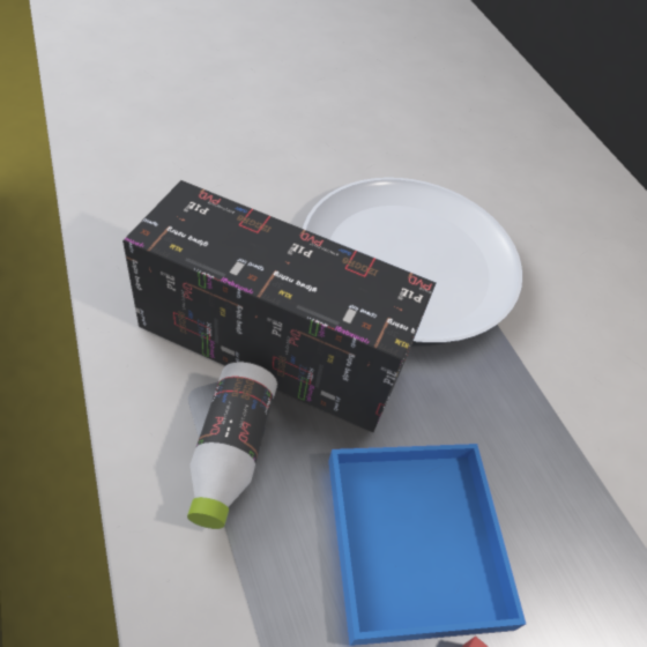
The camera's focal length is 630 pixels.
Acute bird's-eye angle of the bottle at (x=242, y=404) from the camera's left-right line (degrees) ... 80 deg
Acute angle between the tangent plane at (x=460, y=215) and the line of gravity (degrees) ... 62 deg
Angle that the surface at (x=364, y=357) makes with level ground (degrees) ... 90 deg
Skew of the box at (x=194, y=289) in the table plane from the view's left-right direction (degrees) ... 24 deg
